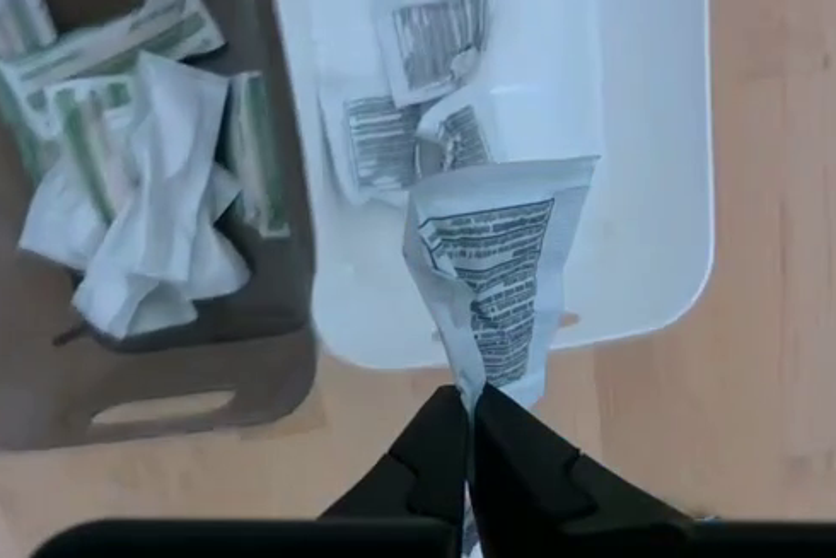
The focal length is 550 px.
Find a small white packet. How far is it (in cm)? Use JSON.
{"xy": [432, 31], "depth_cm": 23.3}
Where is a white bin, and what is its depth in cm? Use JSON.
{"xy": [637, 57], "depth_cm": 23.3}
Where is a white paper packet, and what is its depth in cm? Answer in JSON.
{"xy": [493, 214], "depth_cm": 9.9}
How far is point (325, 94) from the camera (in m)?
0.240
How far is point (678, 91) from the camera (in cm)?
23.1
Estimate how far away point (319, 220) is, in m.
0.253
